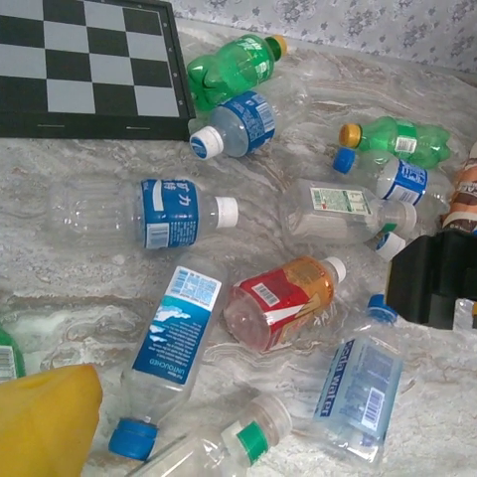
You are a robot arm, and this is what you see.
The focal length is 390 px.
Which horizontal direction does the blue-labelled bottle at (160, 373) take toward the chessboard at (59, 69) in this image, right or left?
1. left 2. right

1.

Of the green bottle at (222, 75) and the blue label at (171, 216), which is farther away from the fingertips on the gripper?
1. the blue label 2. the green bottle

2.

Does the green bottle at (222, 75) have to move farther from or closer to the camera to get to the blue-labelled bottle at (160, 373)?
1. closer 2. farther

1.

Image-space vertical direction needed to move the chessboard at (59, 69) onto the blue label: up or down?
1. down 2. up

1.

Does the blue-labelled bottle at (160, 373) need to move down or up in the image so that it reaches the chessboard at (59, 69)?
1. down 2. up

2.

